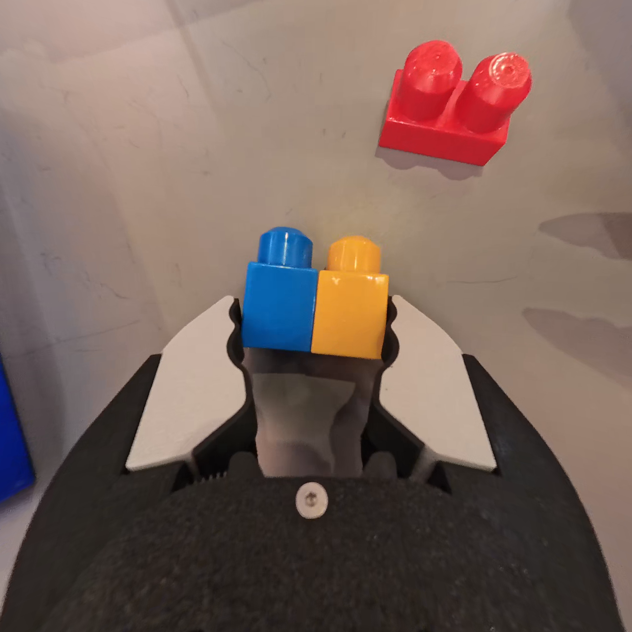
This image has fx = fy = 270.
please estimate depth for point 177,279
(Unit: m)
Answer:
approx. 0.152 metres
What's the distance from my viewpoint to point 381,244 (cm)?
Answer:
approx. 15.2 centimetres
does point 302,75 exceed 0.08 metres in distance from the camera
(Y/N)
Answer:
Y
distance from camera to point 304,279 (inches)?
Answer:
approx. 4.6 inches
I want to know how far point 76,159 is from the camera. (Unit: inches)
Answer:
approx. 6.3 inches
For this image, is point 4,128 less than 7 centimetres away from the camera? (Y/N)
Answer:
N
